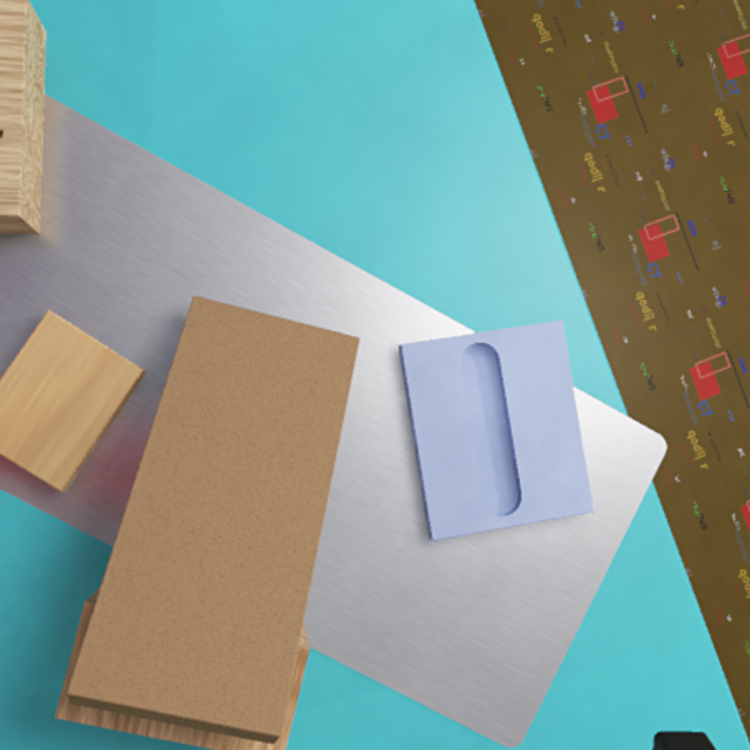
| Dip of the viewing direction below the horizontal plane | 82° |
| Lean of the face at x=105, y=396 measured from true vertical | 90° |
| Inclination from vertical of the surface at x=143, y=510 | 64° |
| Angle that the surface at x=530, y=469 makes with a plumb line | 90° |
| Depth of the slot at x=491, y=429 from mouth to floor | 8 mm |
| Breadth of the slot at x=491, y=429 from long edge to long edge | 23 mm |
